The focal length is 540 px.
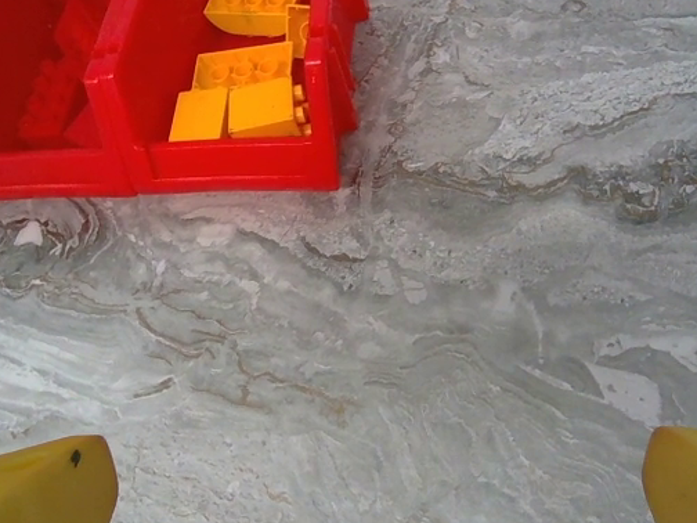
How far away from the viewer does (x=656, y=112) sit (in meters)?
0.28

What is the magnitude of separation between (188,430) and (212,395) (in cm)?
2.1

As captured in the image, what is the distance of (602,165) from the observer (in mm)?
280

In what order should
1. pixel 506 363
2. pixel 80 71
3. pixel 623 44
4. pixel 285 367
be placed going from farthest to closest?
1. pixel 80 71
2. pixel 623 44
3. pixel 285 367
4. pixel 506 363

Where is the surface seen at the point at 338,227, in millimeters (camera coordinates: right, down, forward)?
(-6, -19, 305)

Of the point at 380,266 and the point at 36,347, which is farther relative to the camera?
the point at 36,347

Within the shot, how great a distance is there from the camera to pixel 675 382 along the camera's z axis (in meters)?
0.23

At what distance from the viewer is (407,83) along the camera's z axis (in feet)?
1.09

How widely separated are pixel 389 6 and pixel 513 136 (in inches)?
5.34

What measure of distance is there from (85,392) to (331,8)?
0.24 meters

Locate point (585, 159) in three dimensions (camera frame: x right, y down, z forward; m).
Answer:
(0.128, -0.055, 0.284)

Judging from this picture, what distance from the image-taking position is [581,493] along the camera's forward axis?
0.23 meters

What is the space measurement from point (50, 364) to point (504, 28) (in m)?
0.34

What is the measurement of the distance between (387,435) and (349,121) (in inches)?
6.70

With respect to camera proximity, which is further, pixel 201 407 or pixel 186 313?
pixel 186 313

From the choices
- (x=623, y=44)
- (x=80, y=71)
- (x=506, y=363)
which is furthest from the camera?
(x=80, y=71)

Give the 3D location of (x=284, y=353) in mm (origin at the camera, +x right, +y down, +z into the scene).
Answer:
(-33, 48, 285)

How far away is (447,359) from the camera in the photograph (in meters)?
0.26

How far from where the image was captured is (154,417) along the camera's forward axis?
289mm

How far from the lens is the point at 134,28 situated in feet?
0.96

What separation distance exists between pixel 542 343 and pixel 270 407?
138 mm

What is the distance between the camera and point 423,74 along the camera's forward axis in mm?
331

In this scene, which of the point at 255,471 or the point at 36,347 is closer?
the point at 255,471
